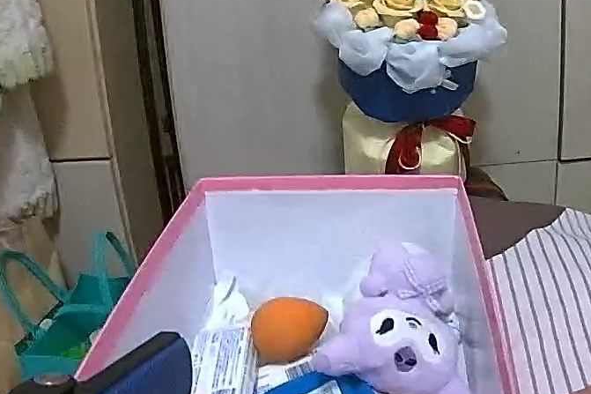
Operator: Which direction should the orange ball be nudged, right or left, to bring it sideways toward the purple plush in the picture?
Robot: right
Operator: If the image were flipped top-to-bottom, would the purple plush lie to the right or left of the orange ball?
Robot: right
